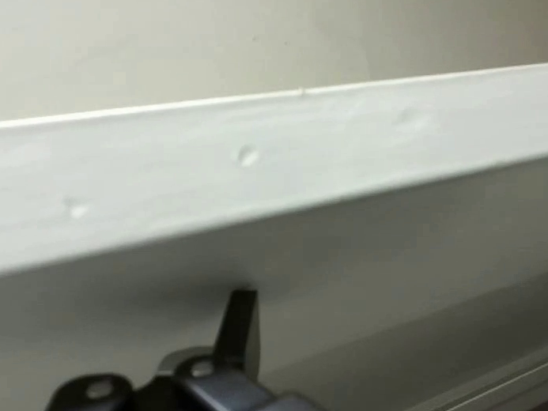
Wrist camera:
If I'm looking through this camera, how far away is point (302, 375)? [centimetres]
23.2 centimetres.

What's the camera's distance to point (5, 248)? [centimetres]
11.4 centimetres.

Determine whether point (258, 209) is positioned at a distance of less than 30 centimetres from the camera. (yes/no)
Yes.

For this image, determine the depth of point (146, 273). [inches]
5.2 inches.

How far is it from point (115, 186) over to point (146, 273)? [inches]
0.8 inches.

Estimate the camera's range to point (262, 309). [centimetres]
16.9 centimetres.

